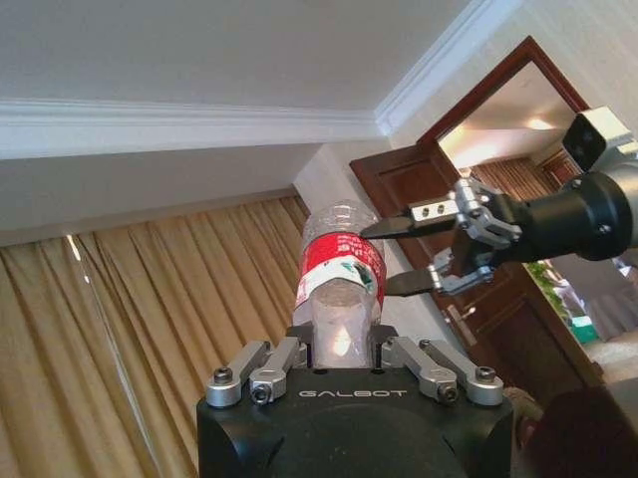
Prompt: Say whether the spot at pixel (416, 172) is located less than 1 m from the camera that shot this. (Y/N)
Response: N

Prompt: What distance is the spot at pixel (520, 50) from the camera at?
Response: Roughly 2.26 m from the viewpoint.

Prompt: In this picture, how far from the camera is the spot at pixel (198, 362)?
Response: That's 2.23 m.

